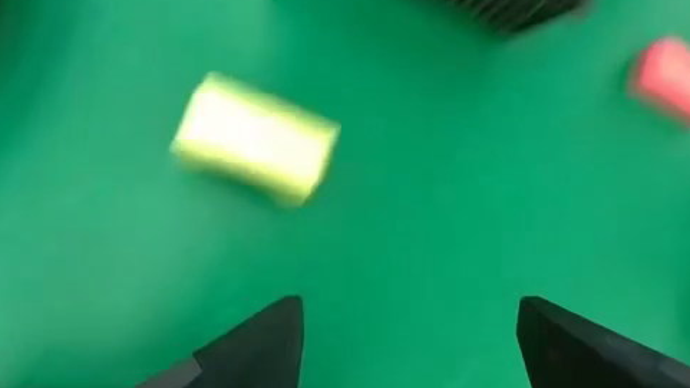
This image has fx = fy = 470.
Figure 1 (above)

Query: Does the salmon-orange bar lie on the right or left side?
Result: right
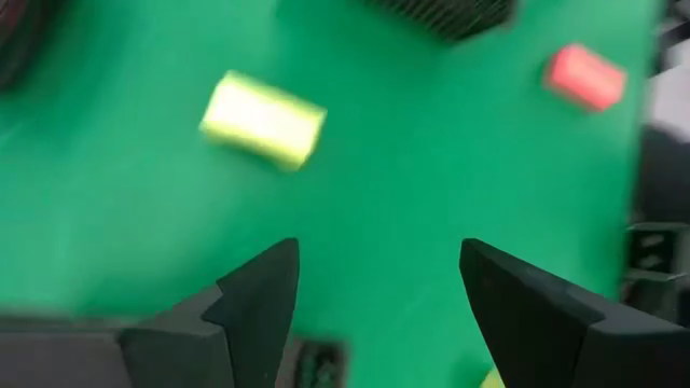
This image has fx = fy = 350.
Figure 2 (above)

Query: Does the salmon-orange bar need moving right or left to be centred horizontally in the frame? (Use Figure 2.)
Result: left
